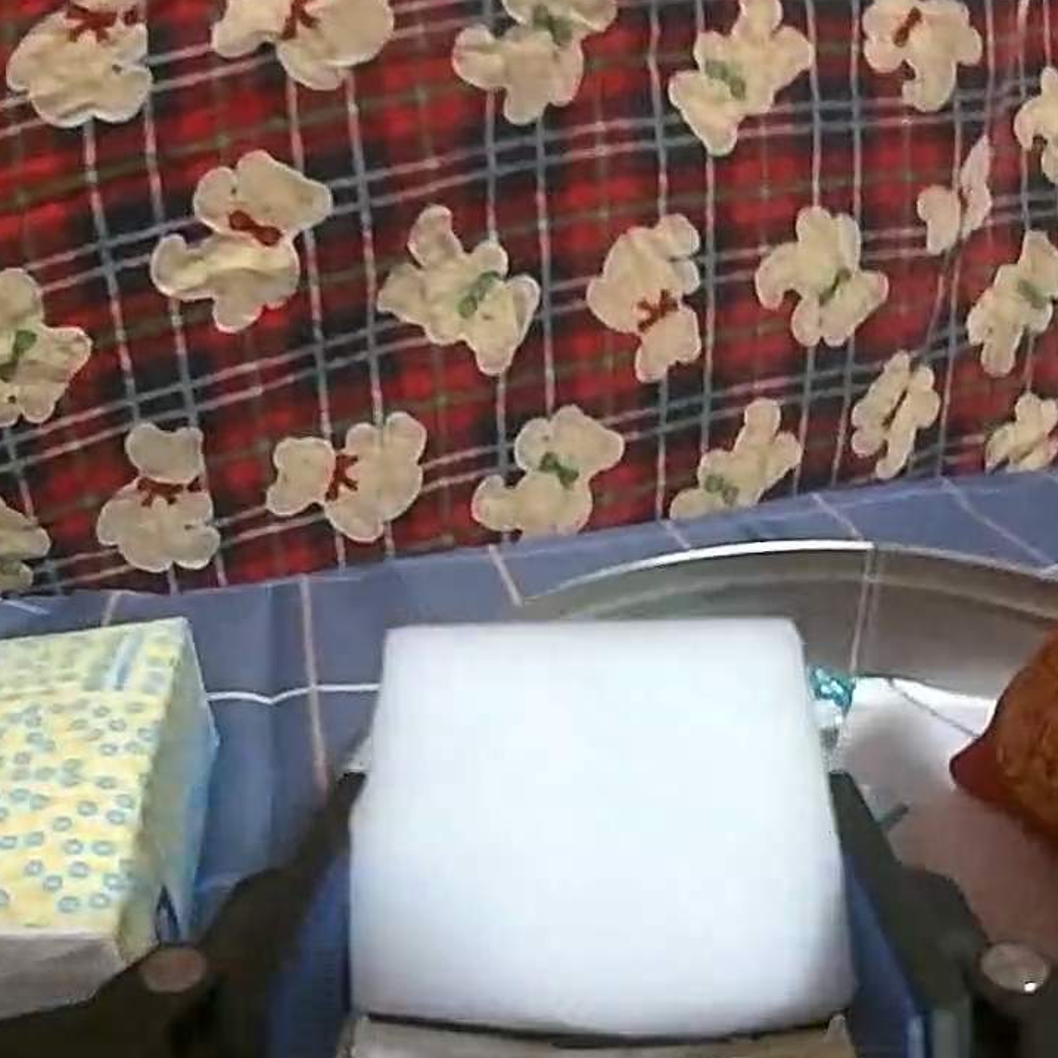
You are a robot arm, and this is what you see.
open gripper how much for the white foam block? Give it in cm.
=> roughly 5.7 cm
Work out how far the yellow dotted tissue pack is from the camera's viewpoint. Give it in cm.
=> About 16.7 cm.
